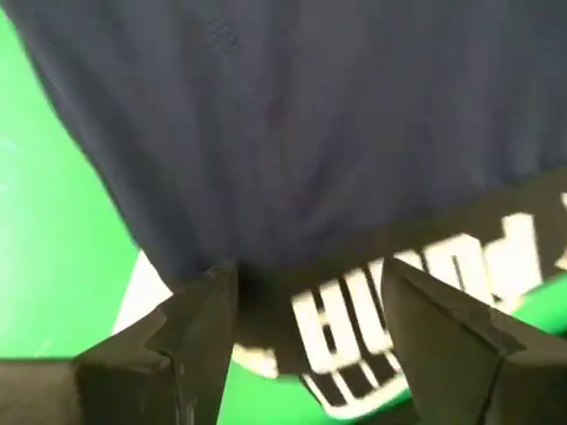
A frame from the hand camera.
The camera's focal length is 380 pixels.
> From where the camera sits, does the surface at 58,403 lie nearer than the surface at 1,21? (yes/no)
Yes
> Checking: how far is the surface at 15,355 from my camera right now?
16.0 cm
> What's the range from the camera to the surface at 180,381?
5.8 cm
> Length of the straight line joining the surface at 15,355 and the surface at 445,337?
17.2 cm
> What distance separates the surface at 58,403 from the surface at 1,21?
15.5 cm
> need distance the surface at 180,381 to the surface at 564,286
20.0 cm
> How far from the camera would you say the surface at 445,337 is?
7.6 cm
> Tell me the distance from the viewpoint to the surface at 564,286.
18.6 cm
